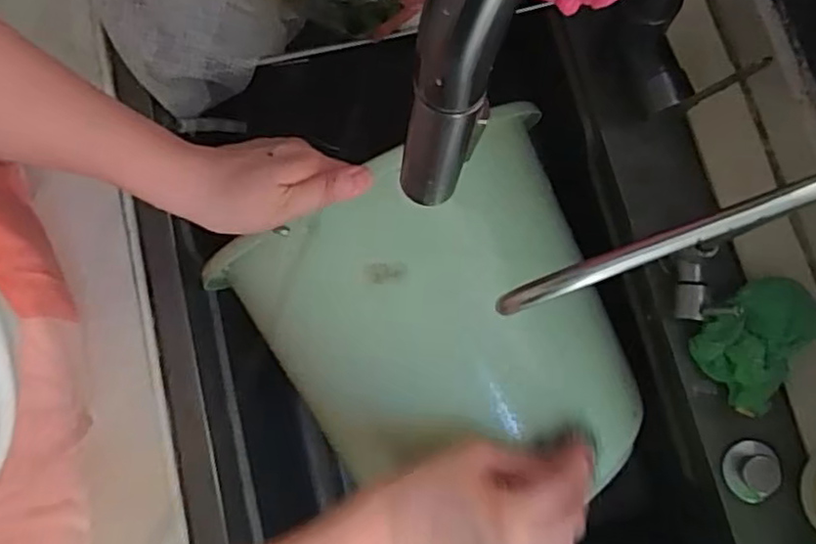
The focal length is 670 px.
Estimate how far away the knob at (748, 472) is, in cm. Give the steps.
Endpoints: (751, 439), (751, 505)
Actual span ≈ 4.8 cm
Span in pixels = 505 − 439 = 66 px
Distance = focal length × actual span ÷ span in pixels = 670 × 4.8 ÷ 66 = 48.7 cm
